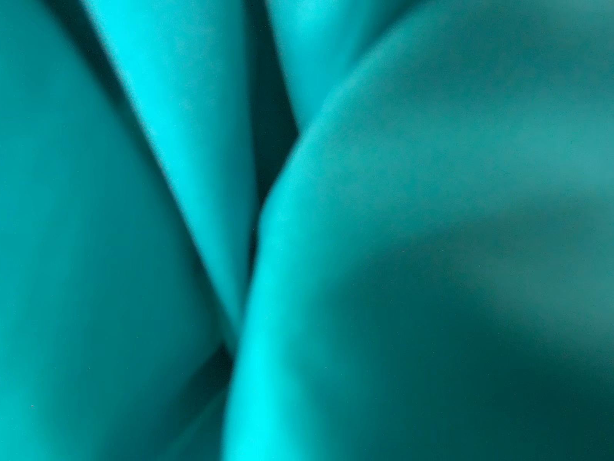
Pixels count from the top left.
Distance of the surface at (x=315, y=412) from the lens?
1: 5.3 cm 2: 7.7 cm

1

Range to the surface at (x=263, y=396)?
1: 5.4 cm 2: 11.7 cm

1

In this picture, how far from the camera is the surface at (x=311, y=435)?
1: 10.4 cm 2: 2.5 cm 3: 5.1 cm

3

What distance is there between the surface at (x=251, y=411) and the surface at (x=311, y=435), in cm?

1.3 cm.

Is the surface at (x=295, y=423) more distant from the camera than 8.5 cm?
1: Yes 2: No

2

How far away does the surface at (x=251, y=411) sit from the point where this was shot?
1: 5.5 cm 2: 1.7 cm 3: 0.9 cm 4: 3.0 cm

1

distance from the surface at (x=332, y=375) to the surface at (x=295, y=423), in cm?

1.1 cm.

